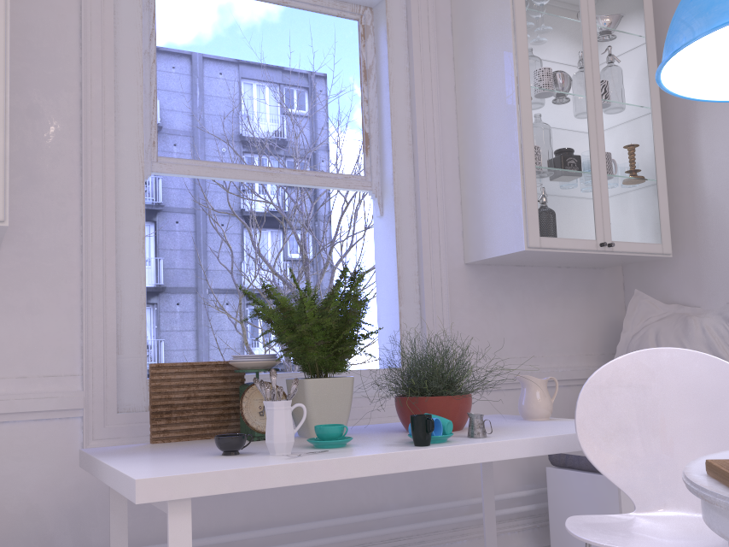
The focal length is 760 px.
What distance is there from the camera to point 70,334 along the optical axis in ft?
7.98

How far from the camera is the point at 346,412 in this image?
7.32 feet

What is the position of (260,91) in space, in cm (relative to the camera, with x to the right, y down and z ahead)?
(-41, -72, 303)

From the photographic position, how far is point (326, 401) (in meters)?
2.20

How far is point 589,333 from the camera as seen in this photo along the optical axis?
11.6 ft

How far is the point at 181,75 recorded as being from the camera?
9.44ft

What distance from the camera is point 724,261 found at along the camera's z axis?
322 centimetres

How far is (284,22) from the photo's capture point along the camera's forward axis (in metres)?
3.12

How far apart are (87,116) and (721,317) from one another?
8.58 ft

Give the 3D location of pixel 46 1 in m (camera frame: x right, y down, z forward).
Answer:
(-1.06, -0.90, 2.52)

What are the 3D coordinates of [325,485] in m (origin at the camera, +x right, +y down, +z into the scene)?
(-0.14, 0.79, 2.80)

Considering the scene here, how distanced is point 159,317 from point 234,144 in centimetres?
326

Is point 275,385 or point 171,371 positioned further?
point 171,371

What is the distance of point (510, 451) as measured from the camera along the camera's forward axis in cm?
197

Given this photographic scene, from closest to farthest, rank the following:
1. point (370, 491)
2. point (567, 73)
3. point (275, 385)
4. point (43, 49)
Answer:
point (275, 385)
point (43, 49)
point (370, 491)
point (567, 73)

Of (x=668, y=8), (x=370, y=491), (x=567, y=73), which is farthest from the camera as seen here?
(x=668, y=8)

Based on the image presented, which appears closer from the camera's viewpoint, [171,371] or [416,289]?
[171,371]

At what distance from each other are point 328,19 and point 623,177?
1409 mm

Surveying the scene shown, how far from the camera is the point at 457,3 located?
3.33m

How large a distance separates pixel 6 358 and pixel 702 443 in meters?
2.00

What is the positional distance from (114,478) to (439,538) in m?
1.68

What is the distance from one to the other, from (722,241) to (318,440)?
2.12 metres
